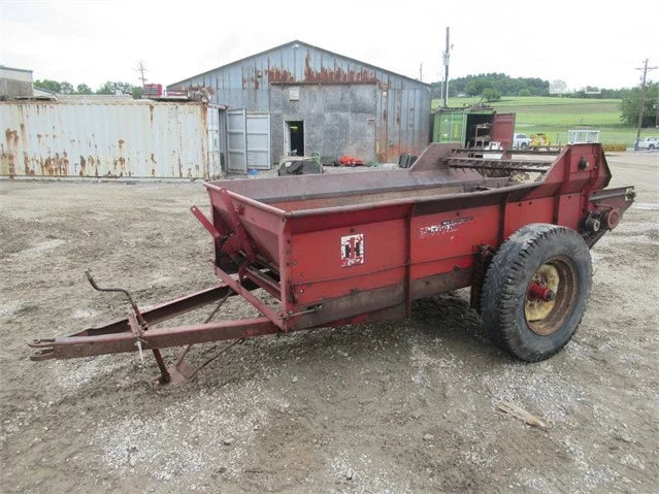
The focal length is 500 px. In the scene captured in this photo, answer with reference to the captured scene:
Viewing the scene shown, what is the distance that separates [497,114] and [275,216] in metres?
22.7

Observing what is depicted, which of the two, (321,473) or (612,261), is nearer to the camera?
(321,473)

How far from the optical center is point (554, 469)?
2711 mm

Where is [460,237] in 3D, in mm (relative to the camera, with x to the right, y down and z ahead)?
(947, -67, 3621)

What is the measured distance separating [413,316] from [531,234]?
1.36m

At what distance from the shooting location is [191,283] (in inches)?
218

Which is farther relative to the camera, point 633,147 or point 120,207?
point 633,147

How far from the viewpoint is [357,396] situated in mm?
3320

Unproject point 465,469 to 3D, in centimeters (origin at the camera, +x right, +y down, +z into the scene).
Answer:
(73, 120, 270)

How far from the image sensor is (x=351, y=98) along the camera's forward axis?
69.2ft

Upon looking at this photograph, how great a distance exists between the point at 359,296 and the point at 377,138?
62.7 feet

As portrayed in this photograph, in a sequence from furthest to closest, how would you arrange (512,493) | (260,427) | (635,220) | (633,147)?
(633,147)
(635,220)
(260,427)
(512,493)

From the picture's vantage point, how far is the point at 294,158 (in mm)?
15953

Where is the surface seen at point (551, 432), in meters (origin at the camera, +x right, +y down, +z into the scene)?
(1.33, 1.12, 3.01)

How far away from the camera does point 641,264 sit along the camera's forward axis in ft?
20.6

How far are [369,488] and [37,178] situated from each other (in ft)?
52.5

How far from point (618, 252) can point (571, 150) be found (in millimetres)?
3565

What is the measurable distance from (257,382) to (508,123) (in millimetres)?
22768

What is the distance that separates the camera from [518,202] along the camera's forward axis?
3.88 metres

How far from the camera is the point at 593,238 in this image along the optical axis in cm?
464

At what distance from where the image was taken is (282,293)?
2930 mm

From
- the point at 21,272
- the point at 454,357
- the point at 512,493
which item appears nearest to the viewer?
the point at 512,493

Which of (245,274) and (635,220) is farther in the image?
(635,220)
